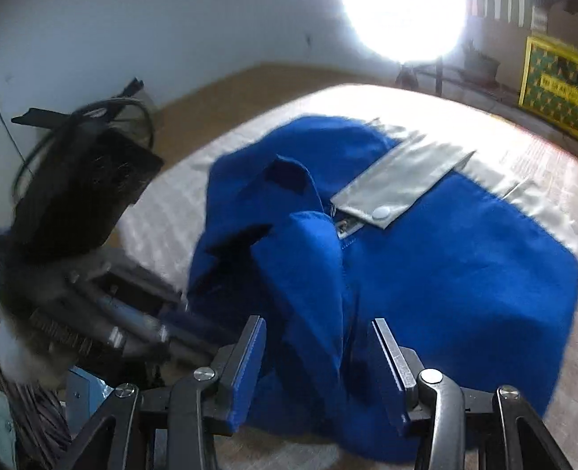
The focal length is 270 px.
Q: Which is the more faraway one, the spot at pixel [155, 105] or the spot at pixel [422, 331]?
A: spot at pixel [155, 105]
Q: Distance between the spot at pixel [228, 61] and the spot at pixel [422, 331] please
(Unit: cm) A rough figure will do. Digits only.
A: 259
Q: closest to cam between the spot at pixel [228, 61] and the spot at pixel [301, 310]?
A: spot at pixel [301, 310]
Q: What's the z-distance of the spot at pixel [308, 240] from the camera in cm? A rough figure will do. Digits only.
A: 16
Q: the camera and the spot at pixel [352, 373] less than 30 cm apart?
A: yes
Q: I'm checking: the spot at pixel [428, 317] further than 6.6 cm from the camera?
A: yes
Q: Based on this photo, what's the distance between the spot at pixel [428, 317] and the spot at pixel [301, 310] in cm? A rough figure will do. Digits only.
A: 7
